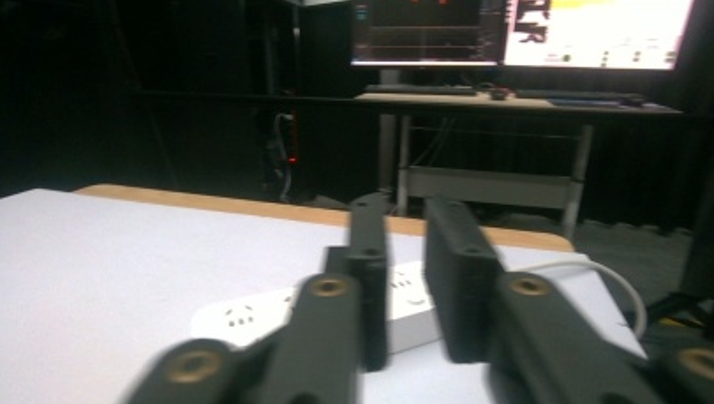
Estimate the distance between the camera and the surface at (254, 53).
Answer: It's roughly 208 centimetres from the lens.
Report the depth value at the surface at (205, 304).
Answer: Around 34 centimetres.
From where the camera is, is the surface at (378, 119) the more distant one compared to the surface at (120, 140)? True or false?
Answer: true
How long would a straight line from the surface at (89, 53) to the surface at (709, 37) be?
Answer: Around 268 centimetres.
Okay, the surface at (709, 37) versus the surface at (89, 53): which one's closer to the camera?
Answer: The surface at (89, 53) is in front.
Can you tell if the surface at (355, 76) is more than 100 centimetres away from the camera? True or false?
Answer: true
